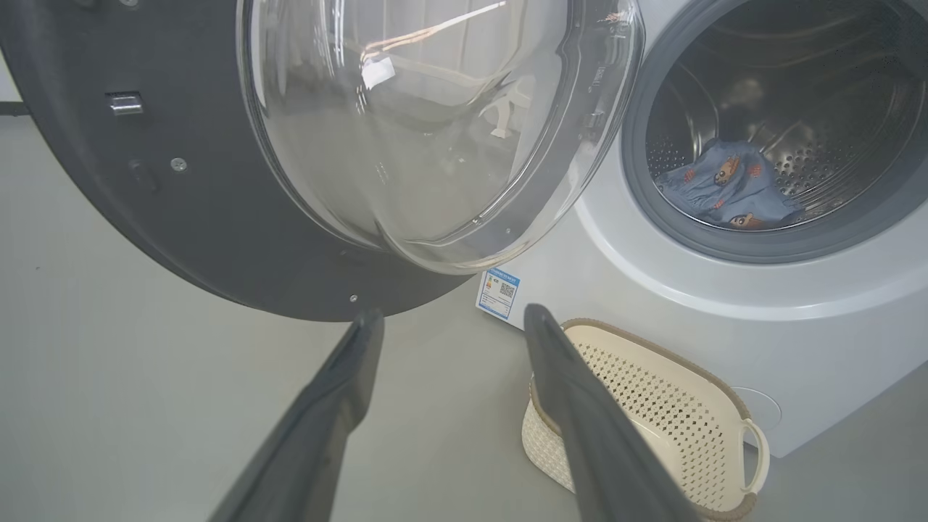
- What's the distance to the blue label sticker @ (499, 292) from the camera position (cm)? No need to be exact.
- From the lens, the blue label sticker @ (499, 292) is about 66 cm away.
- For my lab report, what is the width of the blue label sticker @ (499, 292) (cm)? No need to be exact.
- To grasp the blue label sticker @ (499, 292), the gripper must open about 7 cm.
